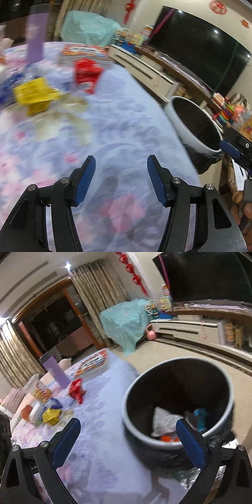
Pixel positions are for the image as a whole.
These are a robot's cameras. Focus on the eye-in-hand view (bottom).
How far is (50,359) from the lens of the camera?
472 millimetres

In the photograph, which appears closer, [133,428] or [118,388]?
[133,428]

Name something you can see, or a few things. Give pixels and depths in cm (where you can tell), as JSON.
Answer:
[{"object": "dark television", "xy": [212, 277]}, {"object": "picture book", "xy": [92, 365], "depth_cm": 48.9}, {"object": "purple bottle", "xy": [56, 371], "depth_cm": 49.4}, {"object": "crumpled white paper", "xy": [163, 420], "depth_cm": 27.2}, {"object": "blue wrapper", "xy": [200, 419], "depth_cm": 22.7}, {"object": "long low cabinet", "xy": [189, 329], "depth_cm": 109.6}]

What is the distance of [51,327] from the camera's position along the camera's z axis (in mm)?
2845

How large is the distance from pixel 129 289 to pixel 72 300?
4.289 feet

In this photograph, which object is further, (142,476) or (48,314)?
(48,314)

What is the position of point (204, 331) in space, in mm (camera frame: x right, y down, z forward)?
(754, -463, 911)

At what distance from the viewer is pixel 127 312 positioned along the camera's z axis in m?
1.837

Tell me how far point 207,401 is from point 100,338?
2855 mm

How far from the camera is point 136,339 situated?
1.814 meters

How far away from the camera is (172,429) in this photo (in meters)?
0.242

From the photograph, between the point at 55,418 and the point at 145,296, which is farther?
the point at 145,296

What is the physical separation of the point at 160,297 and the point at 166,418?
199.1cm

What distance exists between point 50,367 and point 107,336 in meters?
2.113

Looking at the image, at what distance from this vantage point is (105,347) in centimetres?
280.7

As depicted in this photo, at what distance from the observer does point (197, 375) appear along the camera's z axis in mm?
231

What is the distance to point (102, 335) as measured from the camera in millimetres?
2555

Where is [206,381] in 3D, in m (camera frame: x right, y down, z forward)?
(0.173, 0.005, 0.216)
